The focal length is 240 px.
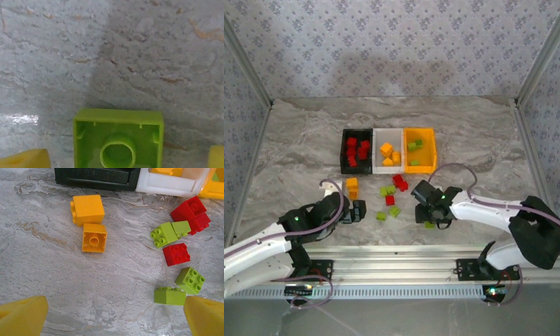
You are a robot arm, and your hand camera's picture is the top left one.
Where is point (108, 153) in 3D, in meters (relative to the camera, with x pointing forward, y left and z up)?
(0.093, 0.001, -0.026)

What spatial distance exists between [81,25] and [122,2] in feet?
0.057

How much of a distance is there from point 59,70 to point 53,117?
0.021 meters

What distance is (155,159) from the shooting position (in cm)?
9.5

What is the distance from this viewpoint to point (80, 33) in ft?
0.299

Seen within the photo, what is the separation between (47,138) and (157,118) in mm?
49

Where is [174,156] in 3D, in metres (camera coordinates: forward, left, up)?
(0.100, -0.026, -0.030)

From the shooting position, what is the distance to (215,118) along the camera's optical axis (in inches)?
3.68

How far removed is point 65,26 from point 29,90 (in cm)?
3.0

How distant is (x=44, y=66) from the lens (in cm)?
9.7

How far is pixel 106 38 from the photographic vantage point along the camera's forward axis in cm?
9.0

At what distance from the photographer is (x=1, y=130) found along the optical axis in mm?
107

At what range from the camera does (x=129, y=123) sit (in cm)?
8.6

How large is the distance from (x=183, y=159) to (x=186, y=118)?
18 mm

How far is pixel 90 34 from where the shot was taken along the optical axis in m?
0.091

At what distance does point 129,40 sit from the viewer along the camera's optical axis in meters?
0.089

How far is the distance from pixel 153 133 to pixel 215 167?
25 millimetres

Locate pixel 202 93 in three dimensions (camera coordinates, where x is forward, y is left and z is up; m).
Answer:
(0.091, -0.035, -0.004)
